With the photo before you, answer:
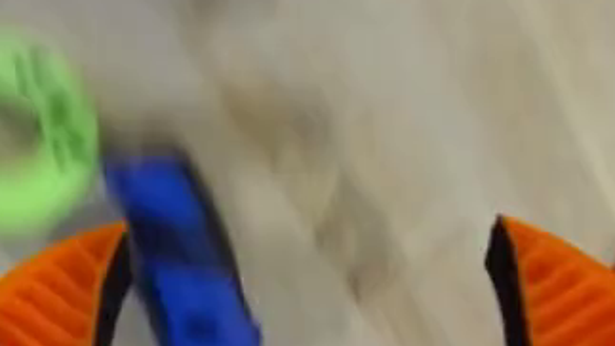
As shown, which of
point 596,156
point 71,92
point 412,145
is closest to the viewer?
point 71,92

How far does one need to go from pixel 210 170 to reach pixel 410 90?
0.426ft

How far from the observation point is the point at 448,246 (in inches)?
17.50

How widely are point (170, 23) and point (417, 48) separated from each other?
14.6 centimetres

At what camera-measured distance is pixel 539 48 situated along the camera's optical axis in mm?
449

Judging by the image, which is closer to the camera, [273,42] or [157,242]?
[157,242]

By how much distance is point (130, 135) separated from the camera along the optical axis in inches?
14.52

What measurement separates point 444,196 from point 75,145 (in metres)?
0.225

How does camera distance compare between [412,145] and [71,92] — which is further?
[412,145]

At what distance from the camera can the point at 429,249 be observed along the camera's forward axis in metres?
0.440

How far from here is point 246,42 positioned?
1.258ft

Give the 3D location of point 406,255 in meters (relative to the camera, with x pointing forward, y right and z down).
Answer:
(0.435, 0.062, 0.052)

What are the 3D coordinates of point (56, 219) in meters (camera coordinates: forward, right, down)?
(0.361, -0.131, 0.024)

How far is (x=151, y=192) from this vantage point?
342 millimetres

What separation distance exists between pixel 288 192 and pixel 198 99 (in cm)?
7.4

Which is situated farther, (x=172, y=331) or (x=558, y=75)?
(x=558, y=75)

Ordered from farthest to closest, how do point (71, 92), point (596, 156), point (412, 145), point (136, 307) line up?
point (596, 156) > point (412, 145) > point (136, 307) > point (71, 92)

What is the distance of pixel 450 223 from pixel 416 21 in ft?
0.416

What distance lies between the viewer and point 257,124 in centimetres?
39.2

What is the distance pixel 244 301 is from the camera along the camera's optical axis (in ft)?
1.316

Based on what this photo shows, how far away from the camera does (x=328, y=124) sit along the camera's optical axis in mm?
406

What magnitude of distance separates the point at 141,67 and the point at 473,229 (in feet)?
0.752

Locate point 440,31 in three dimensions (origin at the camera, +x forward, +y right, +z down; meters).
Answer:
(0.423, 0.079, -0.084)
